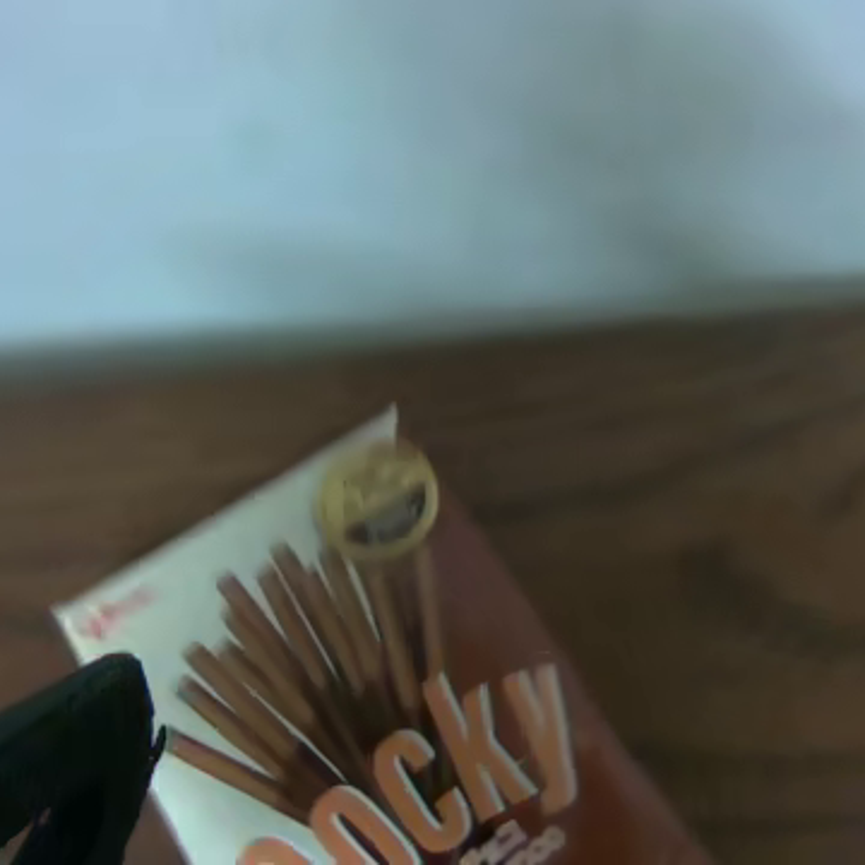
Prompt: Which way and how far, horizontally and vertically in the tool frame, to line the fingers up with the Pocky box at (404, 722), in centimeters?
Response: left by 2.0 cm / down by 3.5 cm

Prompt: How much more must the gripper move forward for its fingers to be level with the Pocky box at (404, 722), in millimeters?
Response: 33 mm

